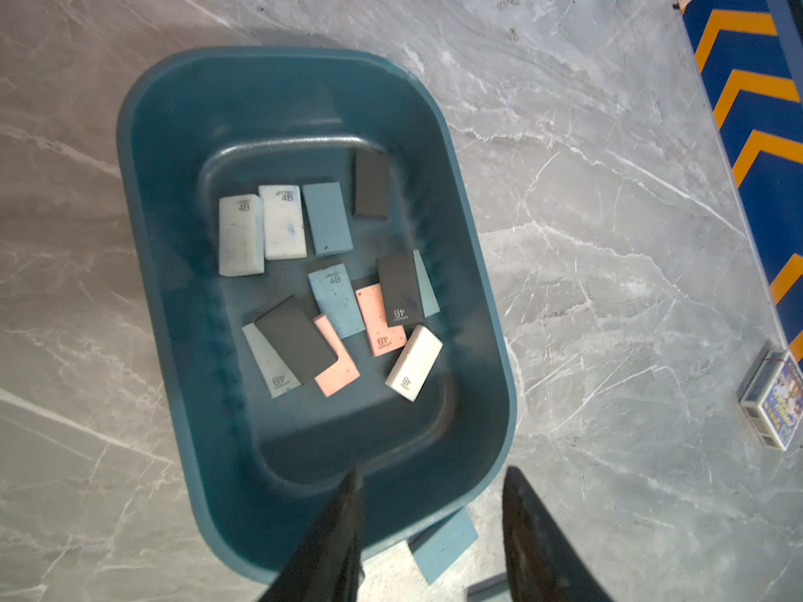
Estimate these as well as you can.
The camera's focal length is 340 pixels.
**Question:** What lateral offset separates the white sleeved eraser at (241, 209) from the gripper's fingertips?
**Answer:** Taken left-right from the claw, the white sleeved eraser at (241, 209) is located 11.8 cm to the left.

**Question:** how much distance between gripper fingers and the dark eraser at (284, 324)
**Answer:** Straight-line range from the fingertips to the dark eraser at (284, 324): 13.3 cm.

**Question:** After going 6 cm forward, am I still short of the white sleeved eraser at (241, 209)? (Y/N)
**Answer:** Y

